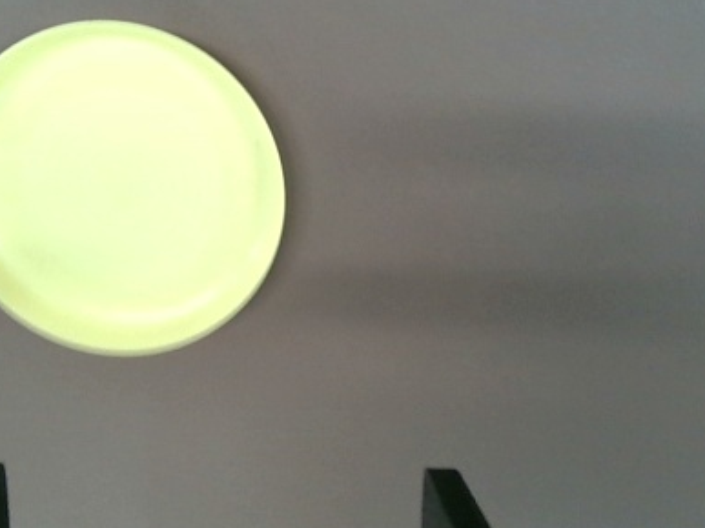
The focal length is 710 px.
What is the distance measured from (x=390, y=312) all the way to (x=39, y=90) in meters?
0.23

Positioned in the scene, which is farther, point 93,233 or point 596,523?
point 596,523

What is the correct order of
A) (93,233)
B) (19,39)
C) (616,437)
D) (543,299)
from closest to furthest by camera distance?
(19,39) < (93,233) < (543,299) < (616,437)

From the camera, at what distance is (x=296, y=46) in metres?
0.36

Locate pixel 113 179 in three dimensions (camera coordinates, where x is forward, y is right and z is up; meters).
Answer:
(0.373, -0.131, 0.046)

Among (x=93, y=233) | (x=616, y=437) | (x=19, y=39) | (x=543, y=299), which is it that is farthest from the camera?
(x=616, y=437)

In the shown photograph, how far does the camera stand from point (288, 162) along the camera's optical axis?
38.3 cm

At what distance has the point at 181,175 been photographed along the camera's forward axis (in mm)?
375

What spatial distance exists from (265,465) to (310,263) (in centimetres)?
13.8

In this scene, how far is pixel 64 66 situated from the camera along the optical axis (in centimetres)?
34.8

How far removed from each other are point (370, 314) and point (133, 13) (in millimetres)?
212

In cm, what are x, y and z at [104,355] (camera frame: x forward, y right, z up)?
(41.2, -14.9, -5.5)

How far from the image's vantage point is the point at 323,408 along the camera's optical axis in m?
0.44

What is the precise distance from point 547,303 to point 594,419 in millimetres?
85

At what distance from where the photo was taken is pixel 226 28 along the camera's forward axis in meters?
0.36

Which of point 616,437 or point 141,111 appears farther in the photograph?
point 616,437

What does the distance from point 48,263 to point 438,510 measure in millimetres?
314

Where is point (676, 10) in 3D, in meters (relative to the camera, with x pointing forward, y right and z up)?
(0.375, 0.166, 0.131)

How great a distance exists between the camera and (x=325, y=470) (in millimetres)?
451

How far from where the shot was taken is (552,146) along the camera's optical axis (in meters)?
0.39

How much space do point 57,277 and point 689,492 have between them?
414 millimetres

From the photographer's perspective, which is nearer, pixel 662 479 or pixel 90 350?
pixel 90 350

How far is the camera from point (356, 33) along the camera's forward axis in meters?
0.36
